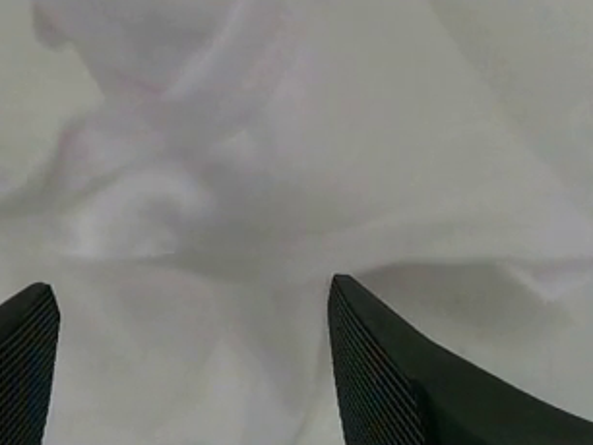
Question: Is the distance from the camera to the spot at pixel [55, 70] smaller than the distance from the camera to the spot at pixel [157, 387]? Return a boolean.
Answer: false

Question: Is the spot at pixel [43, 254] set back farther from the camera than the spot at pixel [452, 229]? Return a boolean.
Answer: true

Question: Please report the distance between the lens and the spot at pixel [227, 295].
Answer: roughly 32.9cm

Question: Length of the straight line joining the spot at pixel [43, 254] and the spot at pixel [452, 229]?
Answer: roughly 19.6cm

Question: Is the spot at pixel [473, 206] out past 13cm from the camera? Return a boolean.
Answer: true

